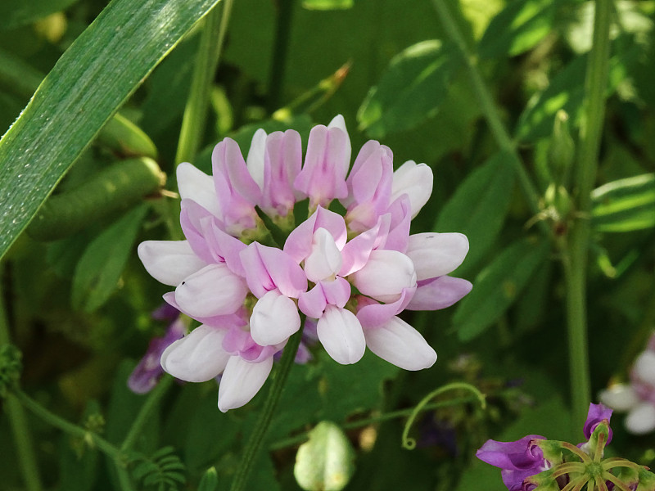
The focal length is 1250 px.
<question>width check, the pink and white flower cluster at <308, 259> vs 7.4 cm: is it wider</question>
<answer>no</answer>
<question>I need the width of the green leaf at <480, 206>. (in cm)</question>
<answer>roughly 0.8 cm</answer>
